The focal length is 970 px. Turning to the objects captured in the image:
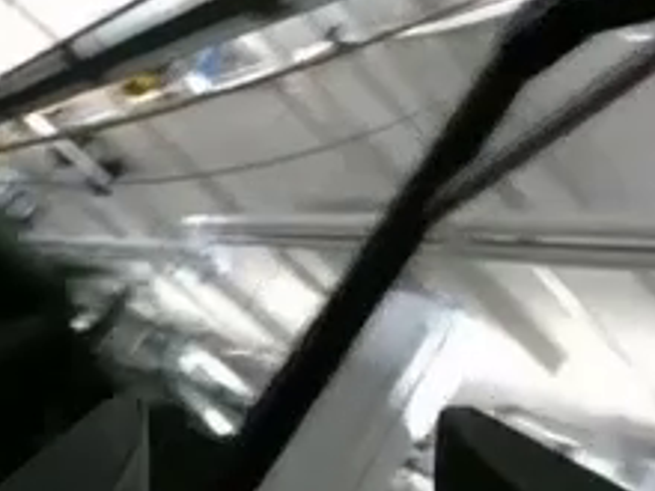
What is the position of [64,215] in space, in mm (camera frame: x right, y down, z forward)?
(-1484, -166, 5278)

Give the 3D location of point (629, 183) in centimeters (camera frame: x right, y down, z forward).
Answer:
(97.5, -20.2, 329.9)

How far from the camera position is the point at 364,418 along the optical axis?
4412 mm

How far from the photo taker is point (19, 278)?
0.396m

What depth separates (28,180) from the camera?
17.174ft

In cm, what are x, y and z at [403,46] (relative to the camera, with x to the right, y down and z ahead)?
(23.4, -64.7, 321.2)

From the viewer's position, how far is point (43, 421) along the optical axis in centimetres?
30.6

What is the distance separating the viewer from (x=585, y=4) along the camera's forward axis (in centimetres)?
83.7

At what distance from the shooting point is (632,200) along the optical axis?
3355 mm

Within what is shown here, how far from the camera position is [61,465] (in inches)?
3.30

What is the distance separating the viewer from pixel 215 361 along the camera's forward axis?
17.222 feet

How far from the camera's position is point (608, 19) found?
0.831m
